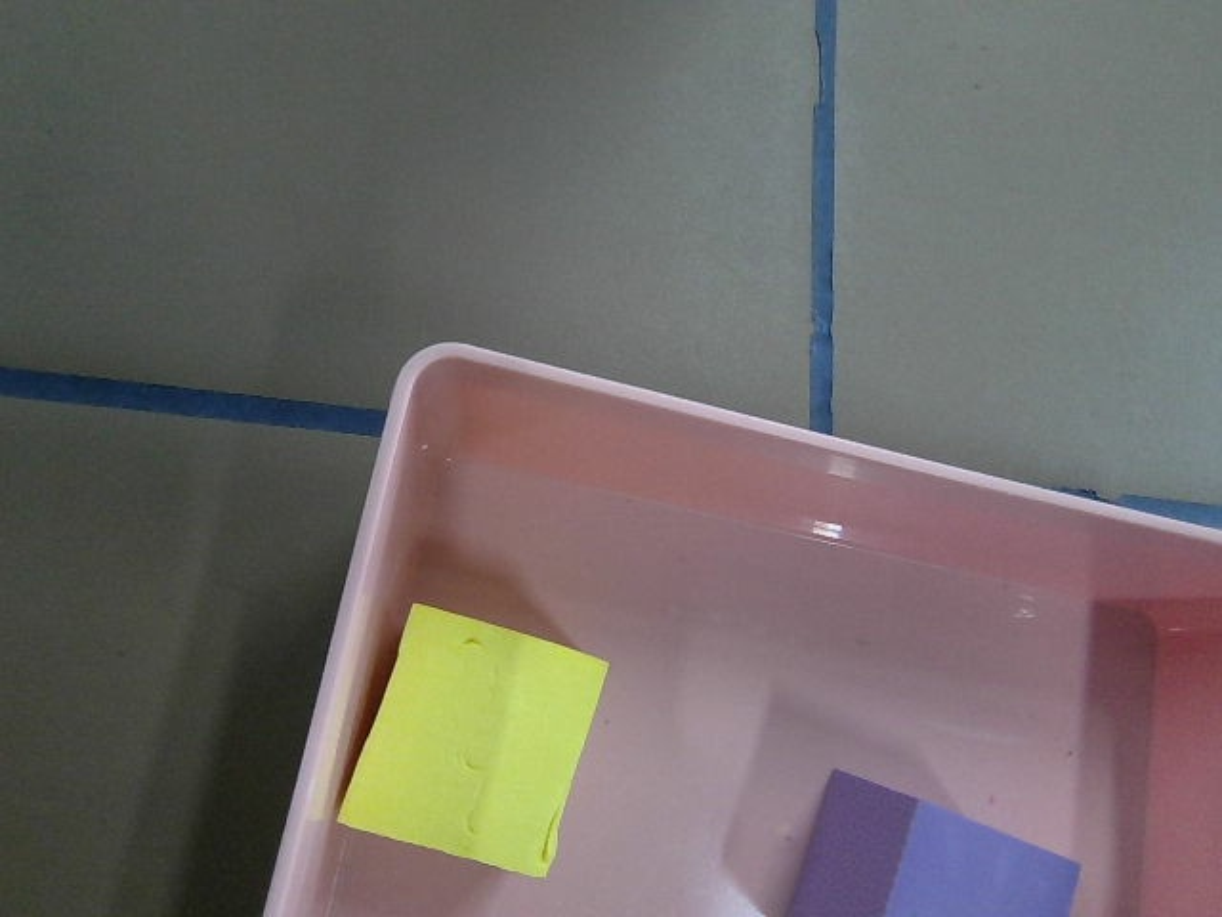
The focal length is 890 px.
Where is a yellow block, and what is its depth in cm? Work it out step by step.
Location: (482, 726)
Opposite edges: (442, 849), (506, 629)
Apparent size = √((506 − 442)² + (849 − 629)²) = 229 px
Physical size ≈ 6.2 cm
Depth = focal length × physical size / apparent size = 890 × 6.2 / 229 = 24.1 cm
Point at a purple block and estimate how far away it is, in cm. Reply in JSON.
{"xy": [888, 854], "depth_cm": 27.7}
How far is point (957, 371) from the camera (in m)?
0.376
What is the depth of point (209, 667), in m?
0.301
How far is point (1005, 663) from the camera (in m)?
0.354
